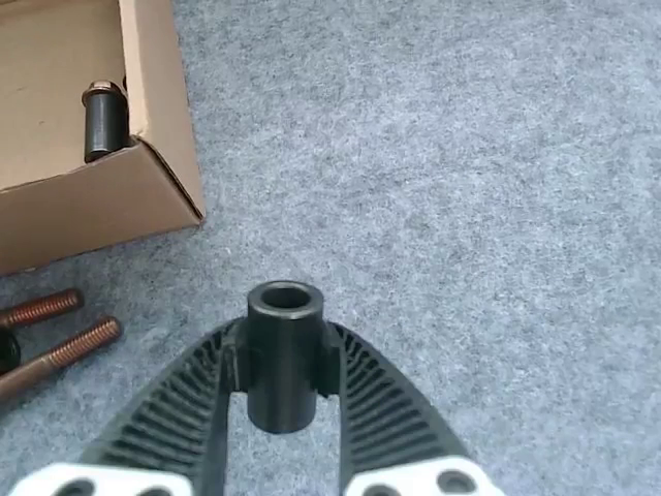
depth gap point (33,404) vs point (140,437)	9.8cm.
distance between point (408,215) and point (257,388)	10.9cm.
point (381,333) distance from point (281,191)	7.7cm.
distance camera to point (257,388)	11.6cm.
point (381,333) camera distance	18.2cm.
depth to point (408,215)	20.0cm.
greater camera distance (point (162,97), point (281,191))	Point (281,191).
